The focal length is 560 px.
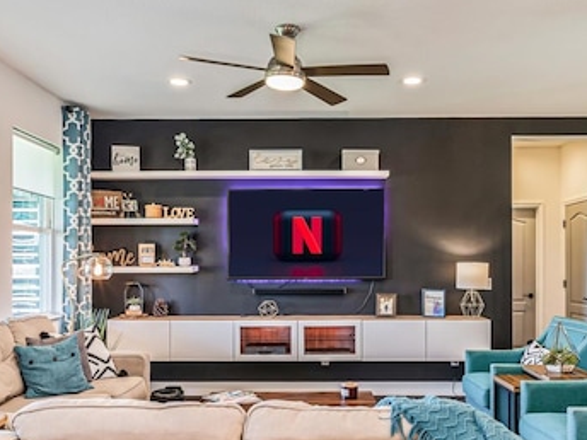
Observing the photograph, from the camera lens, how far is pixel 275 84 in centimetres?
364

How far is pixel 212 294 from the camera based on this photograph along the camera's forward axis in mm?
6127

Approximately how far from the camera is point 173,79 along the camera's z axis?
4901 millimetres

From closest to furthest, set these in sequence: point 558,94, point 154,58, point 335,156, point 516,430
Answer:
point 516,430 < point 154,58 < point 558,94 < point 335,156

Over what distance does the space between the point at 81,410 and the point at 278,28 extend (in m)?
2.70

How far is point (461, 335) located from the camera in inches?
219

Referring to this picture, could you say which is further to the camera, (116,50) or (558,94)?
(558,94)

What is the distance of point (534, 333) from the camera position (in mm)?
6985

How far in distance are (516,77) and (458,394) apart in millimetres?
3169

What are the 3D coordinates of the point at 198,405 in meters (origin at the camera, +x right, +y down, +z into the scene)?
(-0.35, 0.68, 2.02)

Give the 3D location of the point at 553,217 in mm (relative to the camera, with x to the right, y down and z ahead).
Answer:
(3313, -23, 7084)

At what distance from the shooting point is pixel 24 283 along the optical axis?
206 inches

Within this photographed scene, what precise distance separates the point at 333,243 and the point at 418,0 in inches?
118

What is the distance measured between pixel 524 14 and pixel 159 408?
10.3ft

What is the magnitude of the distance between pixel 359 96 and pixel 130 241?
9.58 feet

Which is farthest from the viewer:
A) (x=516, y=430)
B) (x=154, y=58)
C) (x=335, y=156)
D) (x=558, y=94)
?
(x=335, y=156)

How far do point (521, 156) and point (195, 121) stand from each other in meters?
4.09

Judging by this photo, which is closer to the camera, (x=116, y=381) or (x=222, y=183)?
(x=116, y=381)

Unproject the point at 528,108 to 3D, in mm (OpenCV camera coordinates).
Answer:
(2388, -1125, 5750)

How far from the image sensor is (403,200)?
20.0 feet

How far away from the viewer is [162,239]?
623 centimetres

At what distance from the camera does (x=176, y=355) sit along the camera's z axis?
565 cm

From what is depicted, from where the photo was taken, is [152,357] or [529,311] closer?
[152,357]
